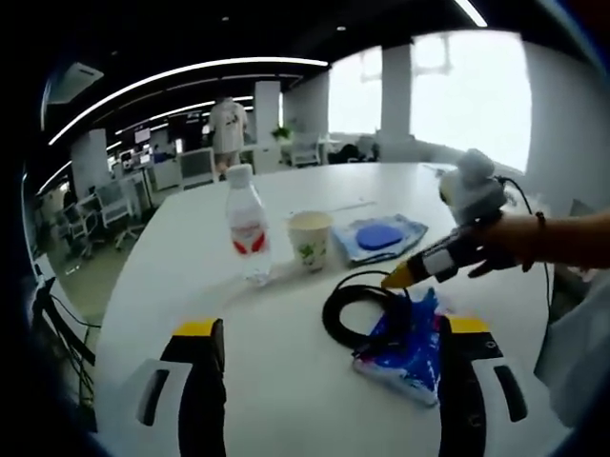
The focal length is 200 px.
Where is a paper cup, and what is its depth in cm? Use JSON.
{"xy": [310, 240], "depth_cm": 29.4}
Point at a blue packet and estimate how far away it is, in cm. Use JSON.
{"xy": [412, 341], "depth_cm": 19.1}
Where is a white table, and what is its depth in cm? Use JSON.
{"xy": [162, 286], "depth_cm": 27.0}
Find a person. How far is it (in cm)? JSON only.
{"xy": [227, 124], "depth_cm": 201.3}
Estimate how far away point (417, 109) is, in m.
2.205
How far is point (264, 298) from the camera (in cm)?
27.4
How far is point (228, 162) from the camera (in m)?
2.271
